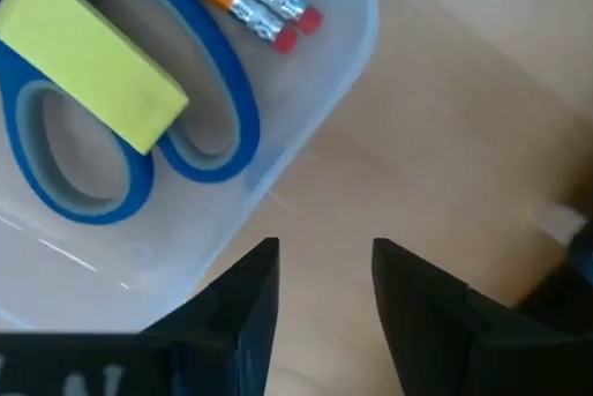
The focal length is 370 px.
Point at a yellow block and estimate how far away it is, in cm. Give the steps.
Pixel: (51, 27)
Endpoints: (63, 88), (113, 26)
Size in pixels = √((113 − 63)² + (88 − 26)²) = 80 px
True size ≈ 2.1 cm
Depth = focal length × true size / size in pixels = 370 × 2.1 / 80 = 9.7 cm
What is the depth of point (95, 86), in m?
0.10
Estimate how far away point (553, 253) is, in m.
0.13
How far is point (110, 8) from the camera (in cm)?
10.6
